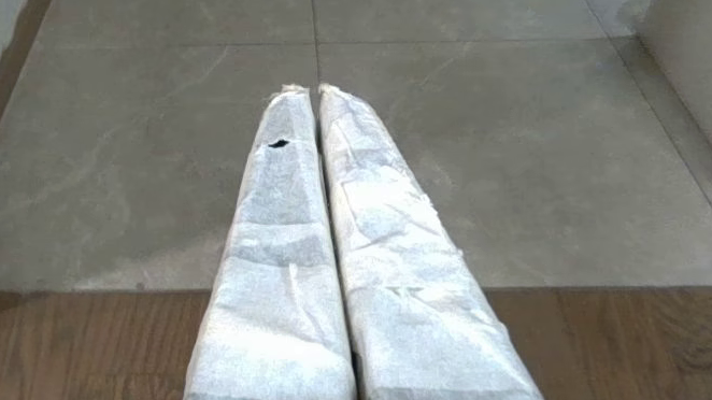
pixel x=620, y=187 depth estimate: 1231 mm
pixel x=664, y=373 depth estimate: 1000 mm
pixel x=82, y=62 depth estimate: 1355 mm
pixel x=708, y=290 depth estimate: 1100 mm
pixel x=485, y=234 depth estimate: 1137 mm
